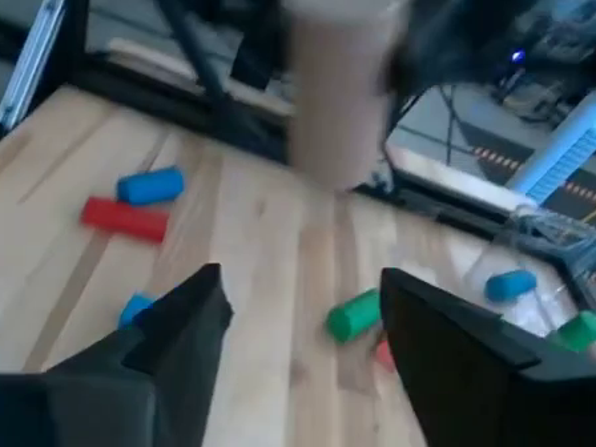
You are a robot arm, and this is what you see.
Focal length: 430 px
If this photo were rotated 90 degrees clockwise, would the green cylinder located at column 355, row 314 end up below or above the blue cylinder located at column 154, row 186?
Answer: below
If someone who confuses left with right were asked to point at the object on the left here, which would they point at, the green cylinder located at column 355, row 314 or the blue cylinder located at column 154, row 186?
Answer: the green cylinder
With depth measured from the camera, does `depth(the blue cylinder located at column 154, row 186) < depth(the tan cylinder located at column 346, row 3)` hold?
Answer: no
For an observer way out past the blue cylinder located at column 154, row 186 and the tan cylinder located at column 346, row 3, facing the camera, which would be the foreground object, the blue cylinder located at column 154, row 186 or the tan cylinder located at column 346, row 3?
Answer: the blue cylinder
